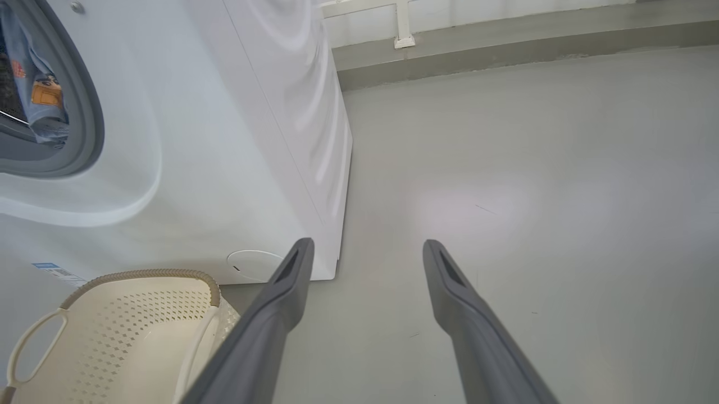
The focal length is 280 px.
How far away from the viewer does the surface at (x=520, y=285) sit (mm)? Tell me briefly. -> The camera is 383 millimeters from the surface at (x=520, y=285).
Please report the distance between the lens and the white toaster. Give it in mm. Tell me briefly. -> The camera can't see the white toaster from here.
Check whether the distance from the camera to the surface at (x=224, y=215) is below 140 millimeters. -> No
